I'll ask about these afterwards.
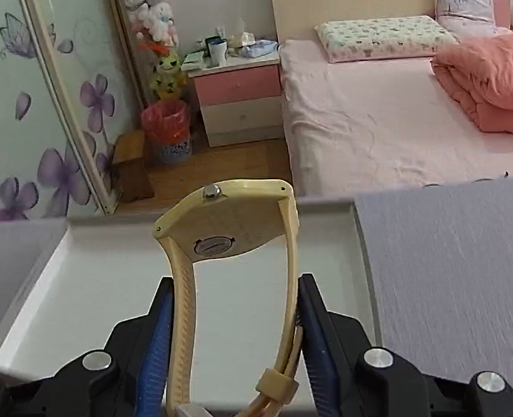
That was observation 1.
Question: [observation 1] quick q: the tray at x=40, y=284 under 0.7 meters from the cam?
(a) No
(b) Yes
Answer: (b) Yes

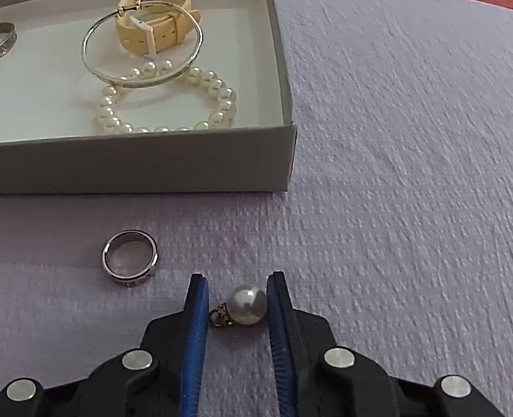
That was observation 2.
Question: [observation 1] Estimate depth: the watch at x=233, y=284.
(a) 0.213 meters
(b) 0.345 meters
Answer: (b) 0.345 meters

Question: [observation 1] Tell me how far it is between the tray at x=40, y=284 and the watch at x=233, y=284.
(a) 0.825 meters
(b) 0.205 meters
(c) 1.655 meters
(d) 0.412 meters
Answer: (b) 0.205 meters

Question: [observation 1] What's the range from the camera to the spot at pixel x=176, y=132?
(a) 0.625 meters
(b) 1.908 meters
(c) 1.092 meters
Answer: (b) 1.908 meters

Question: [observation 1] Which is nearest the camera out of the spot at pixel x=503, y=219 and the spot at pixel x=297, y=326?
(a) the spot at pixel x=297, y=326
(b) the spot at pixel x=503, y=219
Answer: (a) the spot at pixel x=297, y=326

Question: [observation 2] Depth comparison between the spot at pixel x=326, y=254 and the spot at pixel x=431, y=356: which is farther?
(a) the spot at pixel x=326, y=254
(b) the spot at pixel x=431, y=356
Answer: (a) the spot at pixel x=326, y=254

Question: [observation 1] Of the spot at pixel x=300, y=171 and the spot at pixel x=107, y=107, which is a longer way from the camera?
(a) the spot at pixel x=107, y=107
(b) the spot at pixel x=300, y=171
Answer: (a) the spot at pixel x=107, y=107

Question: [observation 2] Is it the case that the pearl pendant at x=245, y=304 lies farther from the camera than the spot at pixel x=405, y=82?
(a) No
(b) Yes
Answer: (a) No

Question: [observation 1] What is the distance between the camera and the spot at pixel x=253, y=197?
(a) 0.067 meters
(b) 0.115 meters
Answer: (b) 0.115 meters

